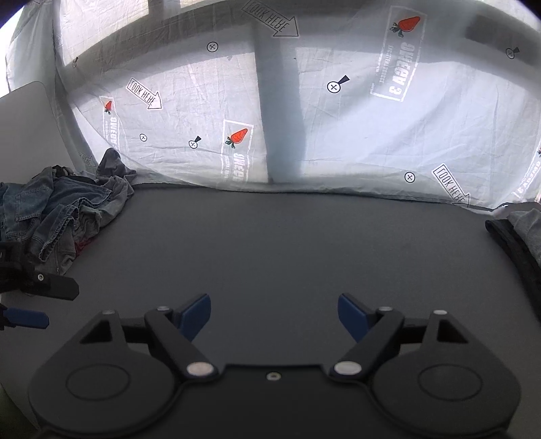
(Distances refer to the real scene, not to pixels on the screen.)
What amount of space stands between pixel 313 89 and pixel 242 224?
33.7 cm

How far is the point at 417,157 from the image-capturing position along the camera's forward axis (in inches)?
21.03

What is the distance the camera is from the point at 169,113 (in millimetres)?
597

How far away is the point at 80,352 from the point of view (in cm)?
5.0

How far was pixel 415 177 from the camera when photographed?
57.2cm

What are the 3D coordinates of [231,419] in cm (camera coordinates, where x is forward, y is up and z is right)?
(4.0, -3.7, -0.9)

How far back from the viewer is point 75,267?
19.04 inches

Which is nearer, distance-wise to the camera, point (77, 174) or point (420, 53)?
point (420, 53)

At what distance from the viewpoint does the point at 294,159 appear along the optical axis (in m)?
0.611

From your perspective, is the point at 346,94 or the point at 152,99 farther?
the point at 152,99

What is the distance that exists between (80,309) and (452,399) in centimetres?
56.0

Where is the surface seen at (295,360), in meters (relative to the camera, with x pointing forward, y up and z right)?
(0.301, -0.166, 0.024)

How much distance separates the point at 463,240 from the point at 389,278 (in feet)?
0.755

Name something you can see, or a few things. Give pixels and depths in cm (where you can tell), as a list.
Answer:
- pale panel (27, 128)
- white printed sheet (338, 118): 51.0 cm

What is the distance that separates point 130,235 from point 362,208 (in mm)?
576

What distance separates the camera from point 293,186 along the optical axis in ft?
2.131

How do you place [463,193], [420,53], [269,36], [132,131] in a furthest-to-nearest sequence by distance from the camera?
1. [132,131]
2. [463,193]
3. [269,36]
4. [420,53]

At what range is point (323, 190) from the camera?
0.632 m
